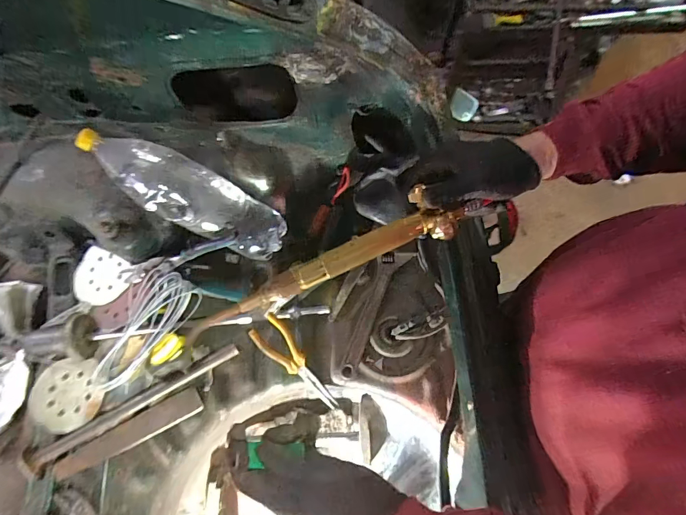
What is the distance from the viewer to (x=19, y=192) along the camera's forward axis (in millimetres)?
684

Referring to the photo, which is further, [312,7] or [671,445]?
[312,7]

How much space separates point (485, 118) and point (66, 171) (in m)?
1.465

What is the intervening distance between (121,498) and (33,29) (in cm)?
68.9

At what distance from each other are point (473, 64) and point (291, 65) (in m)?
1.298

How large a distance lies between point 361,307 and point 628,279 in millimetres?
478

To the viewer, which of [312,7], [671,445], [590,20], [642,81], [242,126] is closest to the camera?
[671,445]

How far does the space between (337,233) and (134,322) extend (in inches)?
15.45

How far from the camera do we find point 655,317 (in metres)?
0.272

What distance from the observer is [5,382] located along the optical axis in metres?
0.999

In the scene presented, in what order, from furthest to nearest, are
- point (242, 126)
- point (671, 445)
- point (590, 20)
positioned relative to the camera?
point (590, 20), point (242, 126), point (671, 445)

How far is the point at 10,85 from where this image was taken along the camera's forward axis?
1.901 feet

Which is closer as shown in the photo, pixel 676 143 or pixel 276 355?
pixel 676 143

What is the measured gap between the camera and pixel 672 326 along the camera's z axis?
0.842ft

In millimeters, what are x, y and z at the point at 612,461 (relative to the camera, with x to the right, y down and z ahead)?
(199, 150, 296)

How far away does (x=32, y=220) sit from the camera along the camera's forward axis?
732 millimetres

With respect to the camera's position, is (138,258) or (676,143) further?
(138,258)

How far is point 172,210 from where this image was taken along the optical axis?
656 millimetres

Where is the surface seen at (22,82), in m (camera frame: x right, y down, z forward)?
(-0.455, -0.249, 0.572)

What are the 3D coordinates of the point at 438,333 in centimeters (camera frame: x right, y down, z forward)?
(17.3, 13.7, 72.8)

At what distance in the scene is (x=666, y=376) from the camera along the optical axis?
253 millimetres

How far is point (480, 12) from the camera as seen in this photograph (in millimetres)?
1185

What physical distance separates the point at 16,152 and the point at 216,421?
23.33 inches
